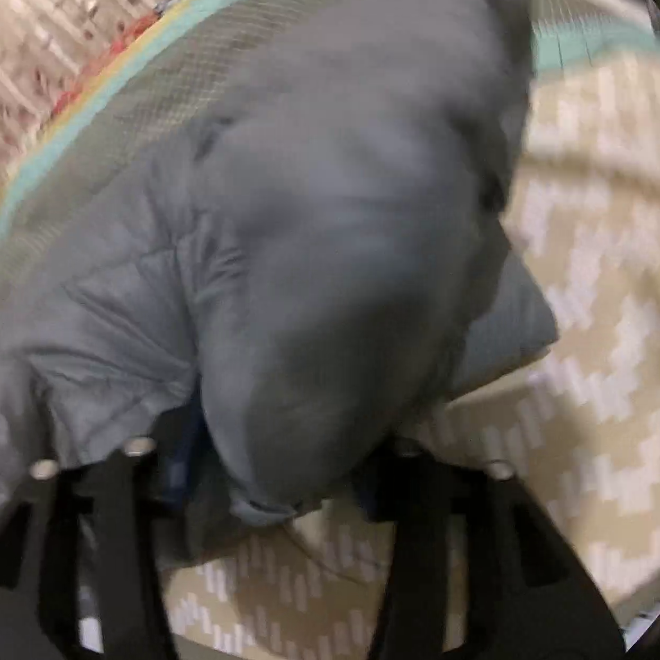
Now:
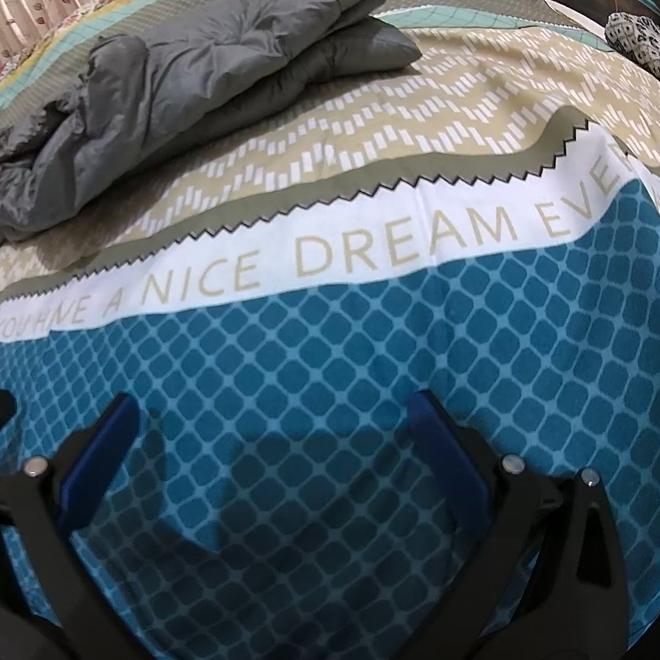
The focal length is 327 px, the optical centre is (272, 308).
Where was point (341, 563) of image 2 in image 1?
on the gripper
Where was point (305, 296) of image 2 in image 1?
out of view
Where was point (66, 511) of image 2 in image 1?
on the gripper
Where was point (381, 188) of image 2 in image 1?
out of view
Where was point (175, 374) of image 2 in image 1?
out of view
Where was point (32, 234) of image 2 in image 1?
hidden
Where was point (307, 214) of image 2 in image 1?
out of view
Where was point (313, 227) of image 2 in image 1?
out of view
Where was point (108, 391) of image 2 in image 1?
out of view
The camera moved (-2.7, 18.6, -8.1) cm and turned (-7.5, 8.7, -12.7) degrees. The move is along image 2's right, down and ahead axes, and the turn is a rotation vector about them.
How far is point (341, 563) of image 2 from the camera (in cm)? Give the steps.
In image 1: it moves with the camera, so can't triangulate
Depth by eye ≈ 7.6 cm
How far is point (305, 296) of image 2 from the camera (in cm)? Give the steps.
In image 1: out of view, so can't triangulate
Depth by eye ≈ 12.5 cm
